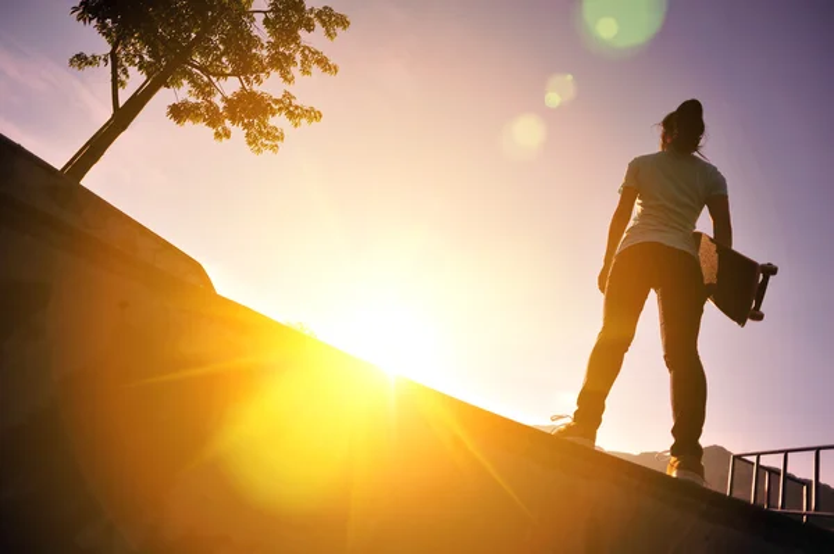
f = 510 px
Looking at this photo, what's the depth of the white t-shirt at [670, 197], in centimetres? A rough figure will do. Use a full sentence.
In this image, the depth of the white t-shirt at [670, 197] is roughly 223 cm.
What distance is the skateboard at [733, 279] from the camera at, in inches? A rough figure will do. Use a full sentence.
From where the picture was taken, the skateboard at [733, 279] is about 86 in away.
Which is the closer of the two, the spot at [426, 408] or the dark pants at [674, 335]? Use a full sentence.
In the depth comparison of the spot at [426, 408] and the dark pants at [674, 335], the closer one is the spot at [426, 408].
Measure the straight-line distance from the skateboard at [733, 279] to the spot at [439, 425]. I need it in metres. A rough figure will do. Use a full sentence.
The spot at [439, 425] lies at a distance from the skateboard at [733, 279] of about 1.60 m.
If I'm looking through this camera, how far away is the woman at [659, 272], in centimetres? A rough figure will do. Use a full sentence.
The distance from the camera to the woman at [659, 272] is 211 cm.
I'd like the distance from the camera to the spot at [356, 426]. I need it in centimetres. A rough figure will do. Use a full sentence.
The spot at [356, 426] lies at roughly 127 cm from the camera.
